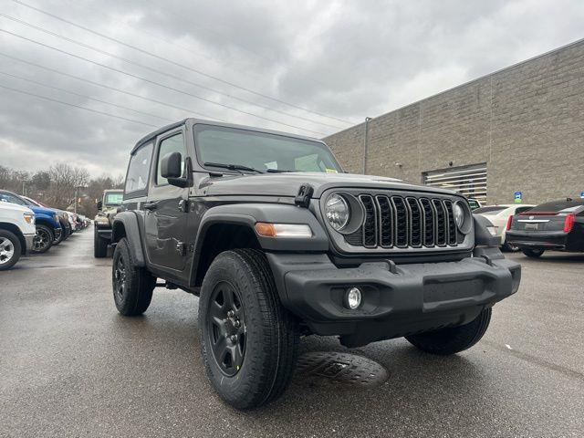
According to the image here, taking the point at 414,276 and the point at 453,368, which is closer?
the point at 414,276

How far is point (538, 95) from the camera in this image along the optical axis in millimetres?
16516

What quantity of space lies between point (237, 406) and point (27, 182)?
83.6m

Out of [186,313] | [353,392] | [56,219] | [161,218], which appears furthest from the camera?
[56,219]

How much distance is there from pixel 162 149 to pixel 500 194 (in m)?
17.2

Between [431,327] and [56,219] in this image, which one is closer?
[431,327]

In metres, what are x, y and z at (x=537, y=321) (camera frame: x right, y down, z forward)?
(2.70, 1.13, 4.68)

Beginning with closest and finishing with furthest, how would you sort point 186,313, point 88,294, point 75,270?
1. point 186,313
2. point 88,294
3. point 75,270

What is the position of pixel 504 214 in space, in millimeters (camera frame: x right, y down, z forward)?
(6175, -120, 12414)

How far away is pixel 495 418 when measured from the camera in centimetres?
243

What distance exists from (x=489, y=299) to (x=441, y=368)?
3.10 ft

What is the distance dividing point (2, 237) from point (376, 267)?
8717mm

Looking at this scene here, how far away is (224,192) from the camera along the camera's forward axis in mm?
2859

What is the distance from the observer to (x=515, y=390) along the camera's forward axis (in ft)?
9.25

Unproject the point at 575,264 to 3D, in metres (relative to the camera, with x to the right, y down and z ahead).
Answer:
(6.57, 1.05, 9.89)

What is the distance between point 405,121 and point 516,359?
72.1 feet

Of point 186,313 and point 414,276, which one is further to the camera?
point 186,313

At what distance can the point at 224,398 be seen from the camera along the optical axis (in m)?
2.50

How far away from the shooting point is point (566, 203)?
10070mm

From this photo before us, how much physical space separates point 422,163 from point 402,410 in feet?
70.1

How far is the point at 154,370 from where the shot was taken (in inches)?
123

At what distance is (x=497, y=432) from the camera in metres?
2.27

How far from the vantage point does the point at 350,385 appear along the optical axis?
286cm
